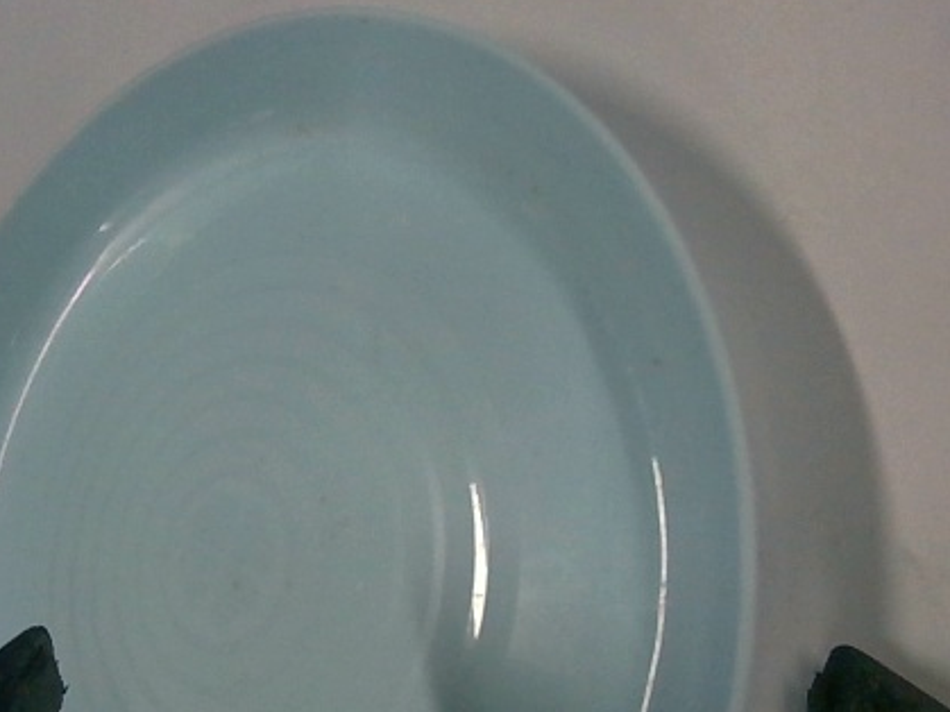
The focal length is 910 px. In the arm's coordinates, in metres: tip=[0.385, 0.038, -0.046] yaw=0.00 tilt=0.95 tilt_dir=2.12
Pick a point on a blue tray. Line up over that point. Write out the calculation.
Blue tray: at (314, 488)
Where the gripper would land: (543, 672)
Error right in the image ≈ -0.040 m
Error up in the image ≈ 0.030 m
Image right, in the arm's axes = (cos(yaw), sin(yaw)) = (cos(0.00), sin(0.00)) = (1.000, 0.000)
Image up, in the arm's axes = (-sin(yaw), cos(yaw)) = (0.000, 1.000)
Move = error right × image right + error up × image up = -0.040 × (1.000, 0.000) + 0.030 × (0.000, 1.000) = (-0.040, 0.030) m
Goal = tip + move = (0.385, 0.038) + (-0.040, 0.030) = (0.345, 0.068) m
Distance to move = √((-0.040)² + 0.030²) = 0.050 m
Lined up before the move (within 0.02 m)? 0.050 ≥ 0.02, so no
